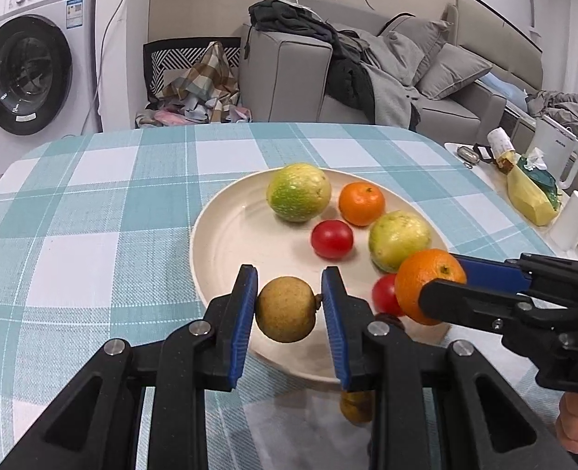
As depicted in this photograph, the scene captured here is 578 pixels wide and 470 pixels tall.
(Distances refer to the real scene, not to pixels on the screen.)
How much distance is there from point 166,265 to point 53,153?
260 millimetres

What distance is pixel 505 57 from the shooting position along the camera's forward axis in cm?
157.6

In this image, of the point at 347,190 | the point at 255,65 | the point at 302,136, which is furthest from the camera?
the point at 255,65

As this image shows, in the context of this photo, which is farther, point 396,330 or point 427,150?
point 427,150

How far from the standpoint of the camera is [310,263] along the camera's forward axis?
21.1cm

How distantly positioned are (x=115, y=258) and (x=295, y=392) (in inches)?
6.15

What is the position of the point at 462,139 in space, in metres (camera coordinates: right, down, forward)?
(0.902, -0.463, 1.209)

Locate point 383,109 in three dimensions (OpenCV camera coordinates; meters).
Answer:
(0.347, -0.448, 0.924)

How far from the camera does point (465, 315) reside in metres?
0.103

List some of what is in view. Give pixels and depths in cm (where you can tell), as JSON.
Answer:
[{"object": "larger orange", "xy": [414, 278], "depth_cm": 12.8}, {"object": "washing machine", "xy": [28, 62]}, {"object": "small brown round fruit", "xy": [285, 310], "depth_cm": 11.1}, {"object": "side table", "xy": [495, 180], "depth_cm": 60.9}, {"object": "cream plate", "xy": [246, 243], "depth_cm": 21.5}]

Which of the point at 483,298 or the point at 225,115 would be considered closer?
the point at 483,298

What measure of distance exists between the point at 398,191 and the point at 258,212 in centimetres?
17.2

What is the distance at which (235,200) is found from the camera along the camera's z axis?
0.231m

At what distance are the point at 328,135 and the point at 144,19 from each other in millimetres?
1264

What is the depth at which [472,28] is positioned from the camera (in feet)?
4.421

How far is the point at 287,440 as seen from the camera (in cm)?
12.3

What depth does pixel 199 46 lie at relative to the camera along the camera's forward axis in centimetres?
119.1

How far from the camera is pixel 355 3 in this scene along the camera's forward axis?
122.2cm
